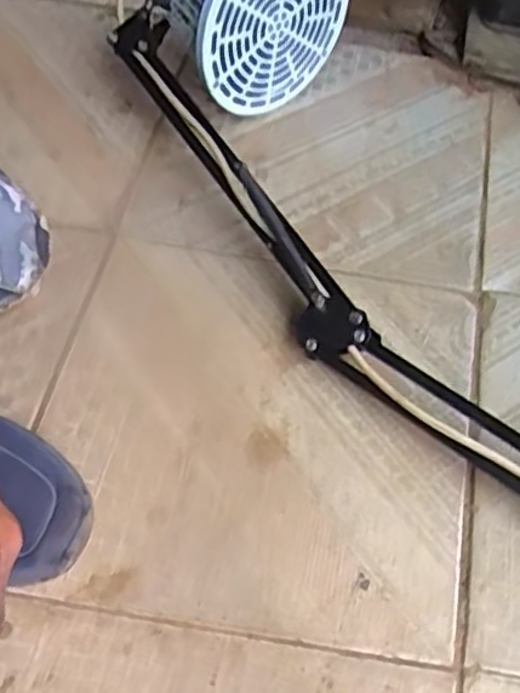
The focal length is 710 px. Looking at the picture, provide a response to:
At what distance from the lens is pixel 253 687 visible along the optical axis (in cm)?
39.4

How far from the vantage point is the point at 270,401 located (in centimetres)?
50.9

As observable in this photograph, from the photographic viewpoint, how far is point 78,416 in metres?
0.509

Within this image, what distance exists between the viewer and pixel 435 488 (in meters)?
0.464

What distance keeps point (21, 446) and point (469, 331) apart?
0.324m

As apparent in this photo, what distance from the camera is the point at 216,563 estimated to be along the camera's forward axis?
439 millimetres

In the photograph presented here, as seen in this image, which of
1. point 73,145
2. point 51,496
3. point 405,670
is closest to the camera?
point 405,670

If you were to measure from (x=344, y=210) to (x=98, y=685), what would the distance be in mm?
405

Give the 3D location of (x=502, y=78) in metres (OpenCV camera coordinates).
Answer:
(0.217, -0.233, 0.654)

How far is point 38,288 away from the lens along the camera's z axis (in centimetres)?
56.2

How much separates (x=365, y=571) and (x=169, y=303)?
25.7 cm

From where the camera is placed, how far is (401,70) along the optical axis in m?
0.691

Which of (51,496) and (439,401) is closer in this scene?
(51,496)

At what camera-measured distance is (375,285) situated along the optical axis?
1.856 ft

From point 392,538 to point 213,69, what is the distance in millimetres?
396

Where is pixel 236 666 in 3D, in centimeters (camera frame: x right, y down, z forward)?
(-1.4, 18.9, 40.1)

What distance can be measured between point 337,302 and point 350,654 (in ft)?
0.797

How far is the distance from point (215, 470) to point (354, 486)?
0.095m

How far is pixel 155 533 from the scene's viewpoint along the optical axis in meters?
0.455

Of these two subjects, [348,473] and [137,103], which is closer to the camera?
[348,473]

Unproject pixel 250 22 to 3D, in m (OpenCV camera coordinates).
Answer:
(-0.004, -0.240, 0.588)

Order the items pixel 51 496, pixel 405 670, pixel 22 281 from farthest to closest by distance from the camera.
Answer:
pixel 22 281, pixel 51 496, pixel 405 670
